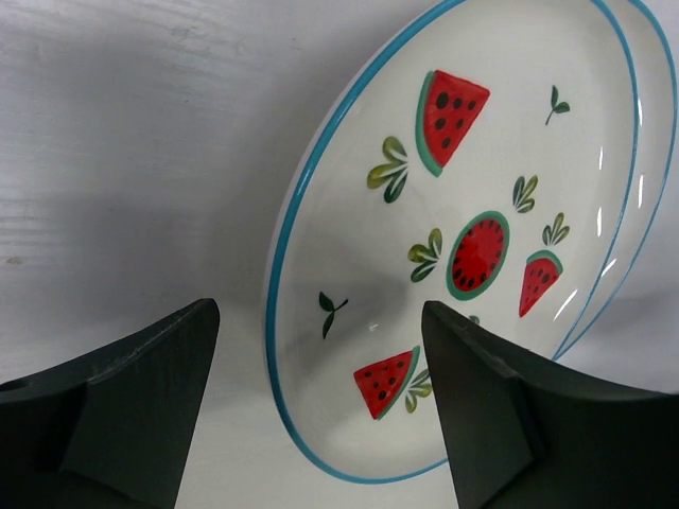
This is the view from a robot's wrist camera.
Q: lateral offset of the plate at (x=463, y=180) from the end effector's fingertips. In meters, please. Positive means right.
+0.056
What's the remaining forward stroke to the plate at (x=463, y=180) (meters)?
0.047
